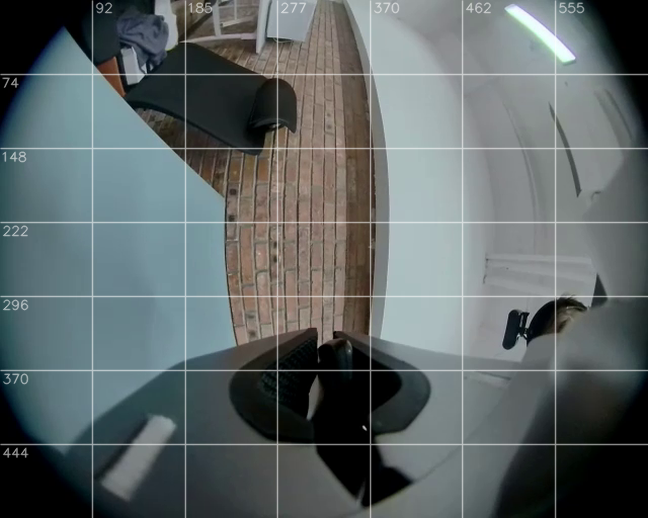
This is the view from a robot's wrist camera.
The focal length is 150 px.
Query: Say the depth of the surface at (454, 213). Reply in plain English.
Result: Roughly 0.766 meters from the viewpoint.
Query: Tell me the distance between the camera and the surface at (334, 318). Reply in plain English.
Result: That's 0.740 meters.
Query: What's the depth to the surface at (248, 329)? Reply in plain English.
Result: It's 0.609 meters away.
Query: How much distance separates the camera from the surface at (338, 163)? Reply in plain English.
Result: Around 0.669 meters.
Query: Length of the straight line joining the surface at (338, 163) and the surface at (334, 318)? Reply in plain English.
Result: 0.768 meters or so.
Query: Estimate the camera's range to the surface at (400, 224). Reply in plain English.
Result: It's 0.636 meters away.
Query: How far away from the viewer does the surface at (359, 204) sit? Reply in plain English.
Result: It's roughly 0.723 meters from the lens.
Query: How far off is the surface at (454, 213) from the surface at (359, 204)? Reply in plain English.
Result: That's roughly 0.639 meters.
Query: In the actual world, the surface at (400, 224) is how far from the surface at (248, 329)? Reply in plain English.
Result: ~0.831 meters
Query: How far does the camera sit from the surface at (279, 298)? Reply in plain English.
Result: About 0.644 meters from the camera.
